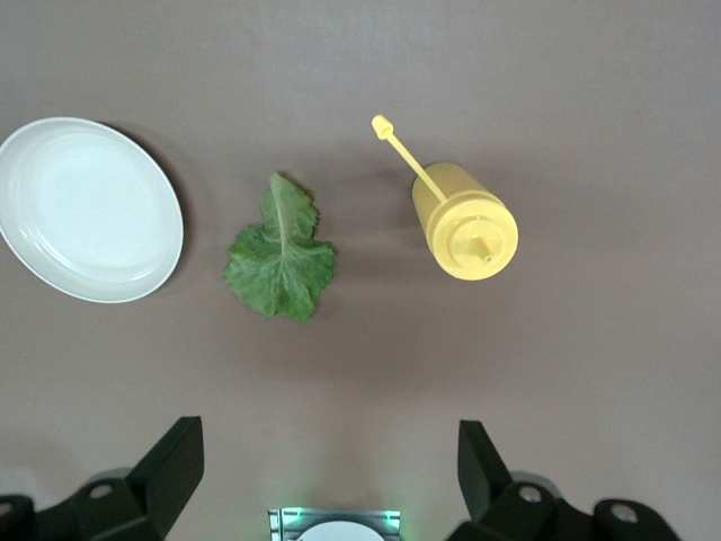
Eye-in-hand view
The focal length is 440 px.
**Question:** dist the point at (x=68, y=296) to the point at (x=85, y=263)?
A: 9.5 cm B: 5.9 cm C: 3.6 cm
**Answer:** B: 5.9 cm

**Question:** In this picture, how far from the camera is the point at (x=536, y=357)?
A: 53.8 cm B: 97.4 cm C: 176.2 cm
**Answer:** A: 53.8 cm

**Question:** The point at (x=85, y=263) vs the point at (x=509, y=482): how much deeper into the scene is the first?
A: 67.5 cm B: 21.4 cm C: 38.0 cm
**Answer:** C: 38.0 cm

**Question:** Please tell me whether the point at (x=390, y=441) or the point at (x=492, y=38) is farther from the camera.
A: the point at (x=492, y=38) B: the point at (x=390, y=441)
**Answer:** B: the point at (x=390, y=441)

